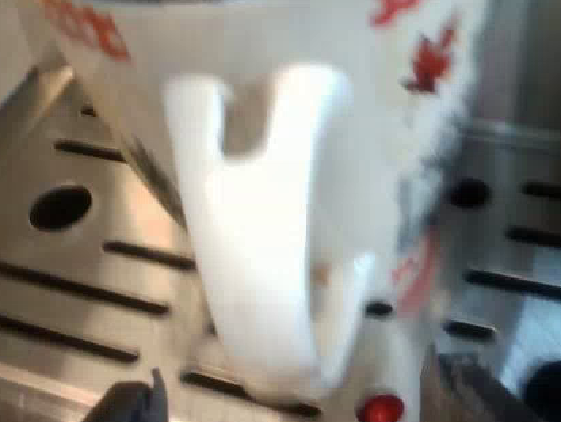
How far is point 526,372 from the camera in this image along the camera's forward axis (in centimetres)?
18.3

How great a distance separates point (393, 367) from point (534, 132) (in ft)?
0.278

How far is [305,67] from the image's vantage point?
0.474 feet

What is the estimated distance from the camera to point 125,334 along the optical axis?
208 mm

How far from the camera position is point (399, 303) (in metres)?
0.201

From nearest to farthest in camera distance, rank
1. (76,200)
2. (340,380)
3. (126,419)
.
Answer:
(126,419) < (340,380) < (76,200)

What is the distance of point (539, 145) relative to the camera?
23.0 cm

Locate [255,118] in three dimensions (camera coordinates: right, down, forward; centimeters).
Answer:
(-0.4, -1.6, 14.9)

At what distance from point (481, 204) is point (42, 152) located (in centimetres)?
13.6

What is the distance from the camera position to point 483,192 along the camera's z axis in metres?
0.223

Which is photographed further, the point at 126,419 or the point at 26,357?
the point at 26,357

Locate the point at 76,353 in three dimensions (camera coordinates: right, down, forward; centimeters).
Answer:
(-5.1, 3.6, 20.6)

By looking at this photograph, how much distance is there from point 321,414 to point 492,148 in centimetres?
9.3

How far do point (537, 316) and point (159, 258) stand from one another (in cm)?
9.8

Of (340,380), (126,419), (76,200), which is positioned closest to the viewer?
(126,419)

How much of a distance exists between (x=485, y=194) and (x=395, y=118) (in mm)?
70

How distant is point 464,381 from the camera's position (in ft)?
0.398

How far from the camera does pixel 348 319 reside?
18.8cm

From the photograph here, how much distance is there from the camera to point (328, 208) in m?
0.171

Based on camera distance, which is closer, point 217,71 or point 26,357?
point 217,71

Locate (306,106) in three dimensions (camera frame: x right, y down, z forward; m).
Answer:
(0.005, -0.018, 0.144)

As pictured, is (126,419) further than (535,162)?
No

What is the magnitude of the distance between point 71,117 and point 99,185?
0.123 ft
